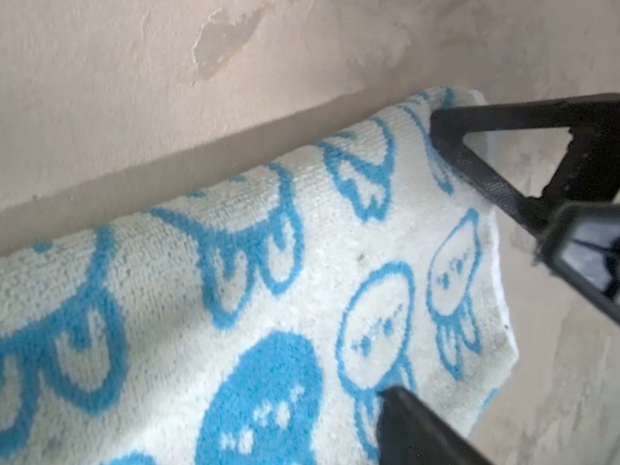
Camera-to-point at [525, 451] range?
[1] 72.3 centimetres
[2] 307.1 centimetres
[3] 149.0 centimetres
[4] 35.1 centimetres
[4] 35.1 centimetres
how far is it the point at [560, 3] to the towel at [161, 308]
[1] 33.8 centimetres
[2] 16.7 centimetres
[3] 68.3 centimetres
[1] 33.8 centimetres
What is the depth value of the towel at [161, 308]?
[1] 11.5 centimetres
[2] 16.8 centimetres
[1] 11.5 centimetres
